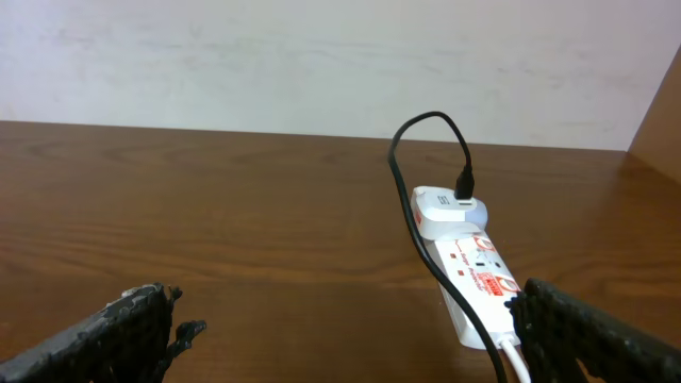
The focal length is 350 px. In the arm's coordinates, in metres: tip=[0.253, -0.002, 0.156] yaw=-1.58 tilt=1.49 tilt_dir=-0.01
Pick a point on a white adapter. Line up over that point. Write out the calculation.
White adapter: pixel (450, 218)
Spot straight below the gripper: below the image
Gap right in the image ≈ 0.111 m
Gap up in the image ≈ 0.211 m
Image right, in the arm's axes = (cos(yaw), sin(yaw)) = (cos(-1.58), sin(-1.58)) = (-0.009, -1.000)
Image up, in the arm's axes = (-sin(yaw), cos(yaw)) = (1.000, -0.009)
Move = gap right · image right + gap up · image up = 0.111 · (-0.009, -1.000) + 0.211 · (1.000, -0.009) = (0.210, -0.113) m
New position = tip + move = (0.253, -0.002) + (0.210, -0.113) = (0.463, -0.115) m
Length of the move = √(0.210² + (-0.113)²) = 0.238 m
Lined up before moving (within 0.02 m)? 0.238 ≥ 0.02, so no
